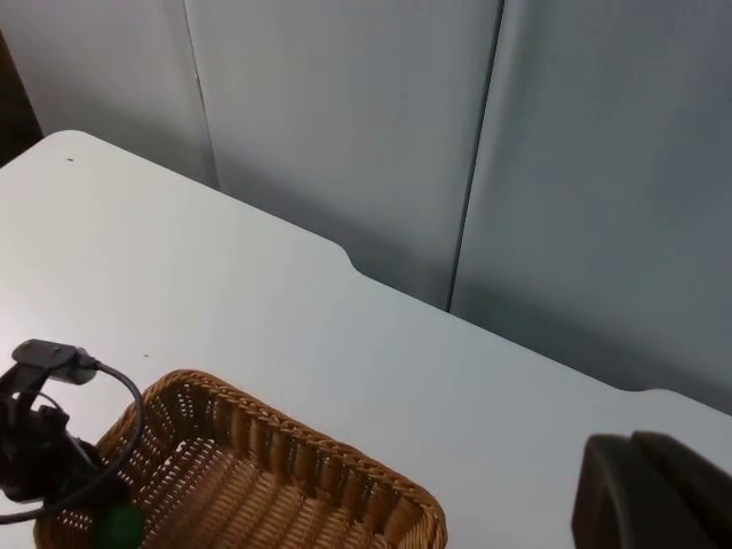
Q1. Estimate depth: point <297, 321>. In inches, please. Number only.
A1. 32.5

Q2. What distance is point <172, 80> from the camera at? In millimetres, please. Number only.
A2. 962

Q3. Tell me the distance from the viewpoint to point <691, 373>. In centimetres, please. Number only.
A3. 79.6

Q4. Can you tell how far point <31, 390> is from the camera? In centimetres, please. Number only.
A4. 51.8

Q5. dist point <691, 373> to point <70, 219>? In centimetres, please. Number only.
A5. 79.0

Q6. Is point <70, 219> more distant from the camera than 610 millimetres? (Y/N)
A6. Y.

